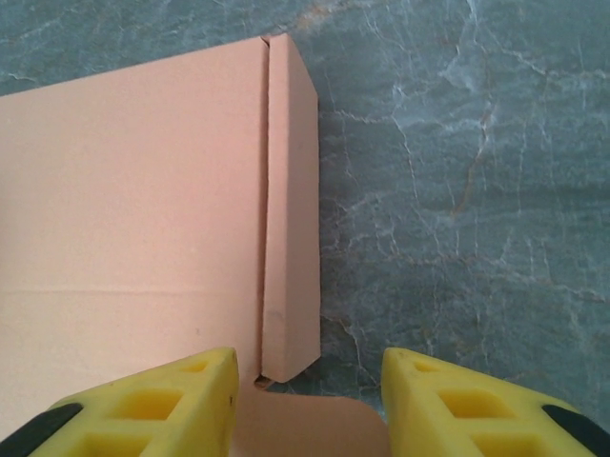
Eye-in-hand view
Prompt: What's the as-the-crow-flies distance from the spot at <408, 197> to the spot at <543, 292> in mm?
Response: 52 millimeters.

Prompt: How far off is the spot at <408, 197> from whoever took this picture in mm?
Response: 133 millimeters.

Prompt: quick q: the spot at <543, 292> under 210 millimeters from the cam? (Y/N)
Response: Y.

